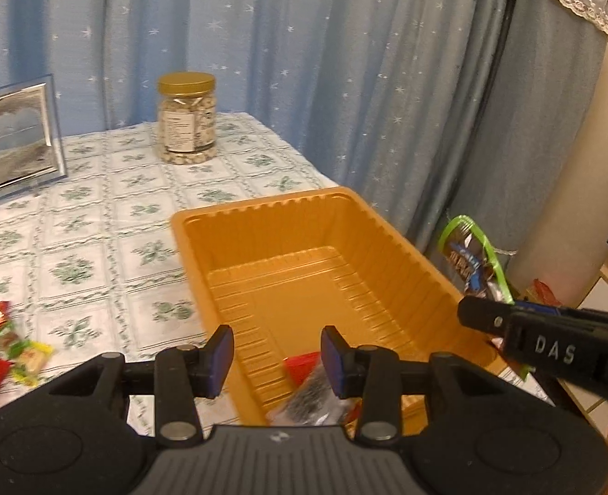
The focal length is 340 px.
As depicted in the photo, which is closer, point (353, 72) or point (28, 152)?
point (28, 152)

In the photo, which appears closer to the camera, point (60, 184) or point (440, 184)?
point (60, 184)

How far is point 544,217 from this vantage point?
124.4 cm

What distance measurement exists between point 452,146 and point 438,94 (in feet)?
0.720

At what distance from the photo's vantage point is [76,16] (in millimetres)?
437

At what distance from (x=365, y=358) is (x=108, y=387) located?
75 millimetres

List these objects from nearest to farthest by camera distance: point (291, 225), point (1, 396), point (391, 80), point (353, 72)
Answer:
point (1, 396) → point (291, 225) → point (353, 72) → point (391, 80)

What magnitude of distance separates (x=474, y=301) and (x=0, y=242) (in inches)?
19.94

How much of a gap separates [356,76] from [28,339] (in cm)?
90.8

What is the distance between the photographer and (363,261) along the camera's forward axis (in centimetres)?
37.4

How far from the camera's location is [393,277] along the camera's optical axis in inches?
13.33

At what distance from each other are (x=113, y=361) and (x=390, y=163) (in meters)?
1.290

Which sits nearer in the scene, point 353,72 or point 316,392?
point 316,392

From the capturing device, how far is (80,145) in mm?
542

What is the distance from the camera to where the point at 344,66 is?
0.830m

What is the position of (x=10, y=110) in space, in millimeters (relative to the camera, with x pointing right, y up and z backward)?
(-431, 207, -338)

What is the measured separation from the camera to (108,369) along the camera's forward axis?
0.078 m

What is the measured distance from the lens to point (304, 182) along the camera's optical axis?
1.678 ft

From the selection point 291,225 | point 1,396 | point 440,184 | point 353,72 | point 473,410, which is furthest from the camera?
point 440,184

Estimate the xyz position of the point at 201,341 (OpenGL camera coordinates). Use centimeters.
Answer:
(-8.9, -8.3, -28.4)

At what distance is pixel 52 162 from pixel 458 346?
0.580 meters

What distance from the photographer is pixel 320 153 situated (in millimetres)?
1013

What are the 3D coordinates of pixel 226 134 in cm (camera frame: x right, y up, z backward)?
(-14.9, 22.2, -63.6)
